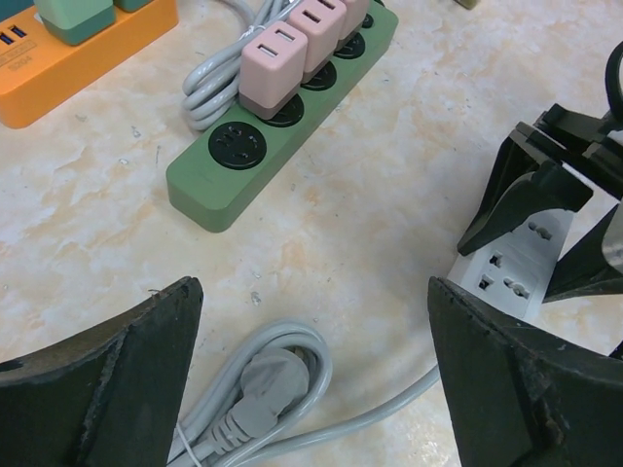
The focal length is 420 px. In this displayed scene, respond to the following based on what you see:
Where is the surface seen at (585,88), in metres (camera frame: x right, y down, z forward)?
(0.275, -0.146, 0.415)

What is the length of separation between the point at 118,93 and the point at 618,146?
304 millimetres

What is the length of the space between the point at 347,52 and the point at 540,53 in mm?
234

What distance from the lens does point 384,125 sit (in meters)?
0.34

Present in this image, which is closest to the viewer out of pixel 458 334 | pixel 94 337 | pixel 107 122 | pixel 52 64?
pixel 94 337

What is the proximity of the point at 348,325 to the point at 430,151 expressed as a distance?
0.16 meters

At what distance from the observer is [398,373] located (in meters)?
0.26

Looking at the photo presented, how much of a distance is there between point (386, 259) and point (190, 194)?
136mm

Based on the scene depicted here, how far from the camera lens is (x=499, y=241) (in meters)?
0.26

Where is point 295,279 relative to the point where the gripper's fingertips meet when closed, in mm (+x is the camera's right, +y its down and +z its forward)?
(-11, 10, 120)

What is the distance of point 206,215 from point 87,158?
0.10m

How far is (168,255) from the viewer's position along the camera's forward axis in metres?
0.26

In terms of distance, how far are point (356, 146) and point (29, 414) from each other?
0.29 meters

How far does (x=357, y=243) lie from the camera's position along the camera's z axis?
0.29 m

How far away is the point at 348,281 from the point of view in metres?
0.28

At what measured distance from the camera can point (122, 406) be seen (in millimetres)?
89

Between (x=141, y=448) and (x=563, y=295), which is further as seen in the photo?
(x=563, y=295)

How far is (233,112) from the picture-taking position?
27.9cm

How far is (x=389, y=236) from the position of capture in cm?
29.6

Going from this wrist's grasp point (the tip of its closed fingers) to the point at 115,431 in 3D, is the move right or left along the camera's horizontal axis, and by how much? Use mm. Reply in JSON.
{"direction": "left", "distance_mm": 41}

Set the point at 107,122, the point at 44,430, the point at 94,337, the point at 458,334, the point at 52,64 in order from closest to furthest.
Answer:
the point at 44,430 < the point at 94,337 < the point at 458,334 < the point at 52,64 < the point at 107,122

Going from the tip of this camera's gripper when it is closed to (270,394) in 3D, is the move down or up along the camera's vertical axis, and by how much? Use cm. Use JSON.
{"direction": "down", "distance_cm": 6.2}

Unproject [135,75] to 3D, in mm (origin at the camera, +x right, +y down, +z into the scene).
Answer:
(-131, -118, 313)

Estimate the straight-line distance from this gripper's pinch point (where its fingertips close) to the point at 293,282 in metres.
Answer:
0.12

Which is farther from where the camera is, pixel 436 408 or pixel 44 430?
pixel 436 408

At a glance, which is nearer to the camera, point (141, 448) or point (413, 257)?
point (141, 448)

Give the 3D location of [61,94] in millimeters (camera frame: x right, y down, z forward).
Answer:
(-171, -95, 285)
